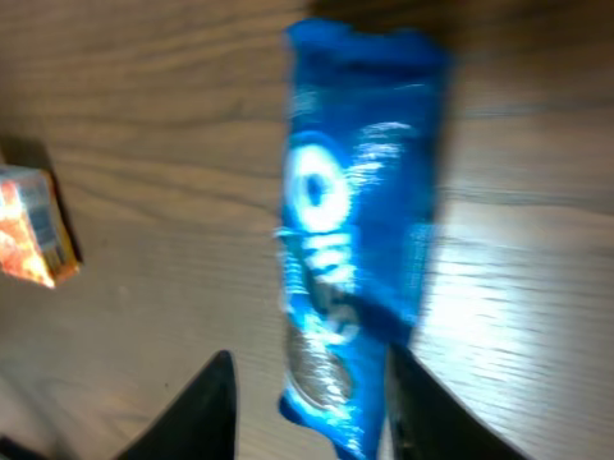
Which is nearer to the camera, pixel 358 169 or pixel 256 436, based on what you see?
pixel 358 169

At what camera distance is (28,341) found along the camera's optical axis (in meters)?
0.399

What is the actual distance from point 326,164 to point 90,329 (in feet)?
0.927

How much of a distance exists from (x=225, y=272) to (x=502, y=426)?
0.149 meters

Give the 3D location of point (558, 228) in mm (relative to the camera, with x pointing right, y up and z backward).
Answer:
(83, 1, -138)

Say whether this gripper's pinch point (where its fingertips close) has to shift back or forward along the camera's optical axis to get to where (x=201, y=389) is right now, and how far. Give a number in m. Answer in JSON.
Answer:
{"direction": "back", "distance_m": 0.020}

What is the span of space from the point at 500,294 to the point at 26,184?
261 millimetres

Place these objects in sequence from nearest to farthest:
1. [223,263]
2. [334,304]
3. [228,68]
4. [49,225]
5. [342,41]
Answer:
[342,41]
[334,304]
[228,68]
[223,263]
[49,225]

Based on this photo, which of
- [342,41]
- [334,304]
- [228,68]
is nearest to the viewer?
[342,41]

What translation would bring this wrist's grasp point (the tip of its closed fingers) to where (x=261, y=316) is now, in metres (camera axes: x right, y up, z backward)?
(-0.022, -0.012, -0.129)

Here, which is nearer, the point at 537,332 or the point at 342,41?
the point at 342,41

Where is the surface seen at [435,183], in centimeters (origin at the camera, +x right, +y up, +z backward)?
(4.6, 1.7, -15.0)

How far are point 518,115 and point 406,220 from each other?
0.047 m

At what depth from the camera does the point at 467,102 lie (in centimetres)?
13.4

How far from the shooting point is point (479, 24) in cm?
12.4

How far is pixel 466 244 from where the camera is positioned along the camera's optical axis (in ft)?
0.507

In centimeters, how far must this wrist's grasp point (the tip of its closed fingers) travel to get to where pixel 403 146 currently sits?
7.2

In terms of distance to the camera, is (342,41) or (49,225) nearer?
(342,41)

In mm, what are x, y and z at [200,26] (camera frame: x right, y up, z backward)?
(-43, 83, -167)

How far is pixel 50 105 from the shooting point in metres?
0.232

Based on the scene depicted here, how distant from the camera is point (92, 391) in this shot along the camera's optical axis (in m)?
0.378

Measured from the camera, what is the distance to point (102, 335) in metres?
0.320

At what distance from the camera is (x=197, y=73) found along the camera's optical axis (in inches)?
6.96

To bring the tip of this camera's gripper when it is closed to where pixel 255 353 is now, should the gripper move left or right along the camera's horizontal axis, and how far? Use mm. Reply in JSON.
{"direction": "left", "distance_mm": 28}

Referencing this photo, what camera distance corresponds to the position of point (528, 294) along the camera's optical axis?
15.2 centimetres

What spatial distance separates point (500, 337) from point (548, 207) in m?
0.057

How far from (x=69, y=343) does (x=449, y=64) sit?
37.0 centimetres
